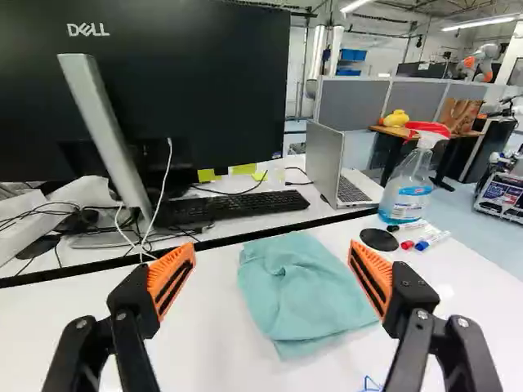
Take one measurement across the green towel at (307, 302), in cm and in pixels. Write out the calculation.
Real size ≈ 22.9 cm
Edge pixels: (275, 237), (327, 343)
Size in pixels = √((327 − 275)² + (343 − 237)²) = 118 px
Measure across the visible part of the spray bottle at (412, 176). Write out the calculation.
Real size ≈ 26.1 cm
Edge pixels: (397, 223), (430, 122)
Size in pixels = √((430 − 397)² + (223 − 122)²) = 106 px
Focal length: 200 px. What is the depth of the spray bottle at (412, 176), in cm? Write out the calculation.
Depth = focal length × real size / size in pixels = 200 × 26.1 / 106 = 49.2 cm
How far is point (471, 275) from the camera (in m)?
0.40
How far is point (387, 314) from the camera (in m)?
0.12
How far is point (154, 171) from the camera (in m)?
0.52
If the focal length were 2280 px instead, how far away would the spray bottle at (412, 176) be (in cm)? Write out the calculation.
Depth = focal length × real size / size in pixels = 2280 × 26.1 / 106 = 561.4 cm
